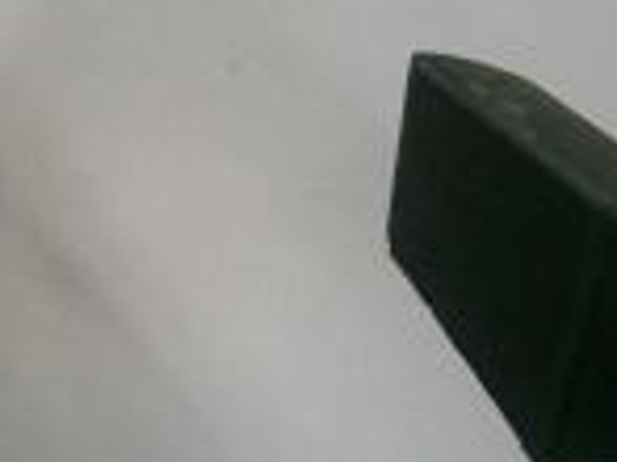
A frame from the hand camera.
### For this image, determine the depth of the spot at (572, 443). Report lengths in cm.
8.9 centimeters

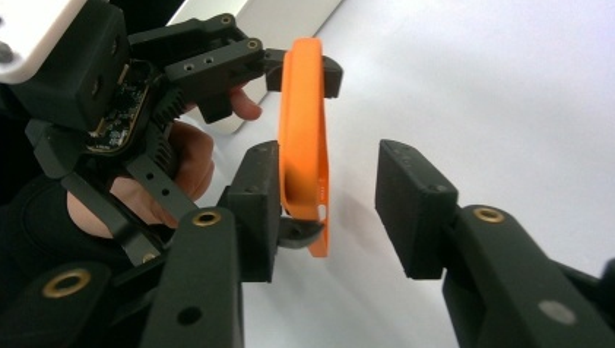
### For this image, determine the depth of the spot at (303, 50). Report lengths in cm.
12.5 centimeters

